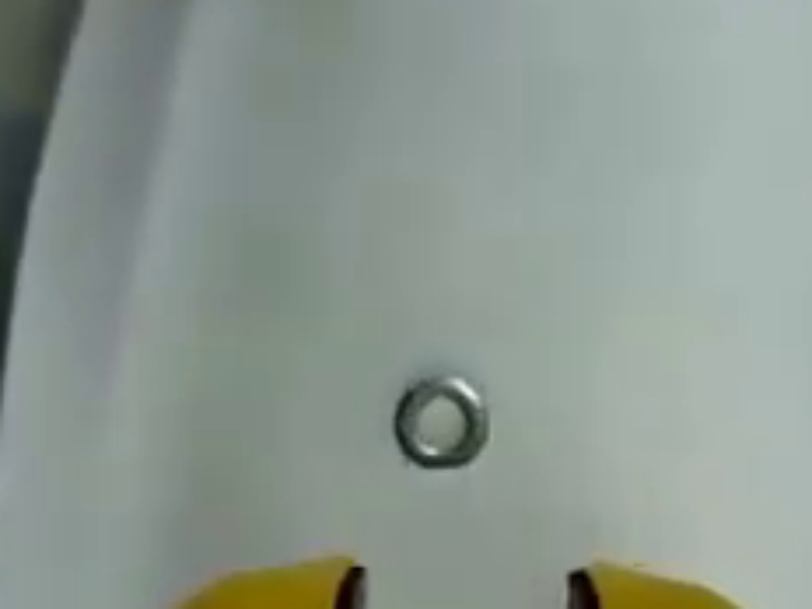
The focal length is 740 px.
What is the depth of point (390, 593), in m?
0.145
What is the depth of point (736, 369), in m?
0.153
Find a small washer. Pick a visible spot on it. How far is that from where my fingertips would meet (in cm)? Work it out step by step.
Where the fingertips would meet: pixel (458, 587), depth ≈ 12.5 cm
Small washer: pixel (428, 397), depth ≈ 15.5 cm
Forward = object depth − fingertip depth = 15.5 − 12.5 = 3.0 cm
Right of the fingertips ≈ -0.6 cm
Down from the fingertips ≈ -3.0 cm
Total distance = √(forward² + right² + down²) = √(3.0² + (-0.6)² + (-3.0)²) = 4.3 cm
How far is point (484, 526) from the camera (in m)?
0.148
